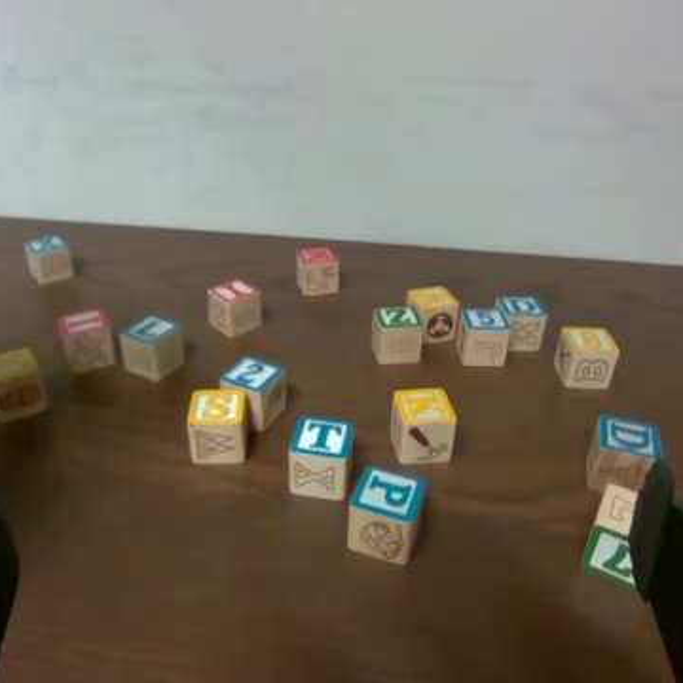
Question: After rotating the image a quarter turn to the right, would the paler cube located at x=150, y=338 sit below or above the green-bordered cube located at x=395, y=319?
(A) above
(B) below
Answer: A

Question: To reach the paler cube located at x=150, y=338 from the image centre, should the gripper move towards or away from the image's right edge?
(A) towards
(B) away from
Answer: B

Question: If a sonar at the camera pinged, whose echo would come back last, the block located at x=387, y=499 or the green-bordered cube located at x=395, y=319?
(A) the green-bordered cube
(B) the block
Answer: A

